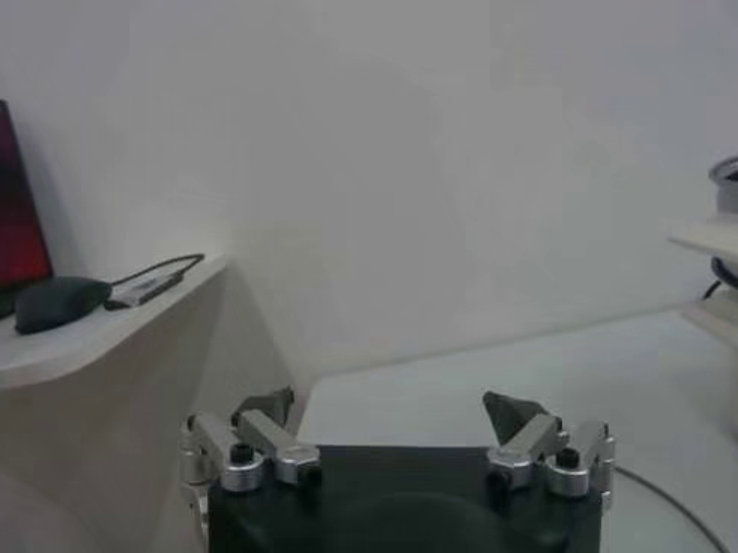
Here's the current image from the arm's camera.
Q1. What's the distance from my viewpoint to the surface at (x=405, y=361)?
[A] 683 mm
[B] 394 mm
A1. A

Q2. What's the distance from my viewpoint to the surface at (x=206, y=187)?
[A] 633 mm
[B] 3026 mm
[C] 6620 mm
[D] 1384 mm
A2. A

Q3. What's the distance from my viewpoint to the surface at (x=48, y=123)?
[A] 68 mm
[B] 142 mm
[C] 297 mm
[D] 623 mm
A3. D

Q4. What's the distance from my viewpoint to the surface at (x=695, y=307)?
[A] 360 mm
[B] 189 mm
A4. A

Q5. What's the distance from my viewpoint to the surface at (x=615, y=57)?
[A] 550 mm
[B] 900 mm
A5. A

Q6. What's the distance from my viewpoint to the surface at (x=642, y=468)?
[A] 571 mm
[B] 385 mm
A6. B

